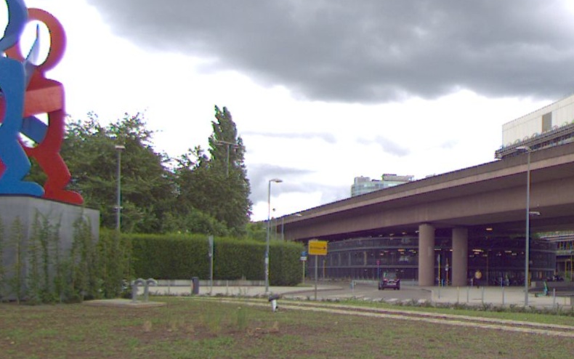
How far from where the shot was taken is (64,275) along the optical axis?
18001 mm

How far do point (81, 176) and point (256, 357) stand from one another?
5833 centimetres

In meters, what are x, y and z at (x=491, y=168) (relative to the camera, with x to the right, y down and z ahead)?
(19.23, -1.05, 65.56)

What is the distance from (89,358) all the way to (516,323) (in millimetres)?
8486

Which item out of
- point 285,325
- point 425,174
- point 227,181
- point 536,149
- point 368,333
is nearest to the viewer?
point 368,333

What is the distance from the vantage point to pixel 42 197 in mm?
18286

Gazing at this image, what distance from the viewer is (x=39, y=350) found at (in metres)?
9.05

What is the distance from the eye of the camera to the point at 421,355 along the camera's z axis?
8727 millimetres

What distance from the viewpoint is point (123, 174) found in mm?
65002

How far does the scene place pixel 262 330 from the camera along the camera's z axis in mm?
11369

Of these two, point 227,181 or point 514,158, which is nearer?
point 514,158

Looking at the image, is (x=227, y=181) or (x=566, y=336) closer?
(x=566, y=336)

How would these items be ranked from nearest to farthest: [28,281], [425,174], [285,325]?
[285,325], [28,281], [425,174]

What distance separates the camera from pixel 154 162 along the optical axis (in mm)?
65411

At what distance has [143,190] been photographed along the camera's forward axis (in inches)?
2600

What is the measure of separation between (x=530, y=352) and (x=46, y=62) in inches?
615

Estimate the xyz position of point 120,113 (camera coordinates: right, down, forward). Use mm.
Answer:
(-14378, -5524, 68841)

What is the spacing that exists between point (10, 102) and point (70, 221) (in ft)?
9.90

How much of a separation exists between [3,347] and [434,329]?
6.31m

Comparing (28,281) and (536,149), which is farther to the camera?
(536,149)

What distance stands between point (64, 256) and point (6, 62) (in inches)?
186

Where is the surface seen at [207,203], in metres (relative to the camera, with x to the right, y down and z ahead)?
(-6.86, 2.23, 67.15)

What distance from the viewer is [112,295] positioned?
17985mm
